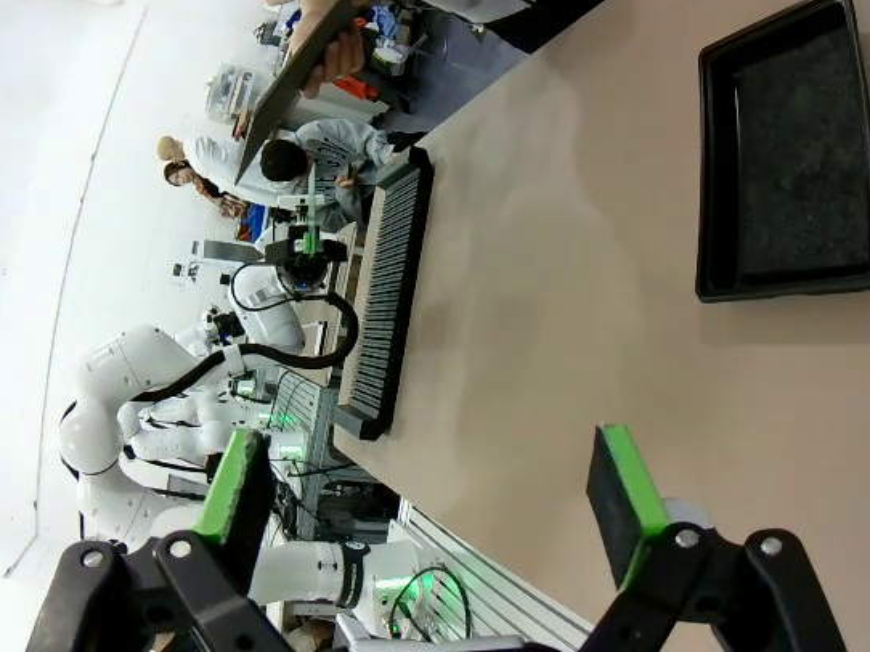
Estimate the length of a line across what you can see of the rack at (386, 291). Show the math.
Real size ≈ 47.6 cm
Edges: (360, 438), (409, 148)
Apparent size = √((409 - 360)² + (438 - 148)²) = 294 px
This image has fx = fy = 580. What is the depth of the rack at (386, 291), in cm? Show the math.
Distance from the camera = focal length · real size / apparent size = 580 · 47.6 / 294 = 93.9 cm
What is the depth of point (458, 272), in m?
0.774
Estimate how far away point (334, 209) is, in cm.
278.9
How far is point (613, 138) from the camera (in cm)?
50.5
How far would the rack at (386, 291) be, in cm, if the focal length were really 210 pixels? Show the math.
Distance from the camera = focal length · real size / apparent size = 210 · 47.6 / 294 = 34.0 cm
